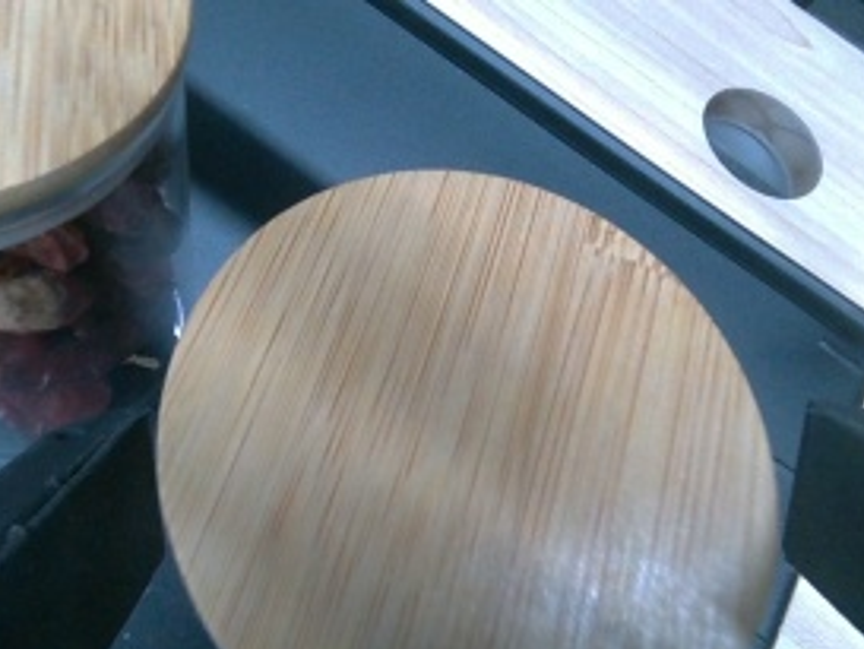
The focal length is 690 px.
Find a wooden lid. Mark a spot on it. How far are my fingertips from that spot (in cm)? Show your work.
Where the fingertips would meet: at (461, 419), depth: about 11.2 cm
Wooden lid: at (466, 460), depth: about 7.1 cm
Forward = object depth - fingertip depth = 7.1 - 11.2 = -4.1 cm
Right of the fingertips: about -0.3 cm
Down from the fingertips: about 0.2 cm
Straight-line distance = sqrt(forward^2 + right^2 + down^2) = sqrt((-4.1)^2 + (-0.3)^2 + 0.2^2) = 4.1 cm
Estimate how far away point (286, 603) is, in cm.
6.2
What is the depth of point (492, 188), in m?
0.084
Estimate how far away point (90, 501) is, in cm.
7.2
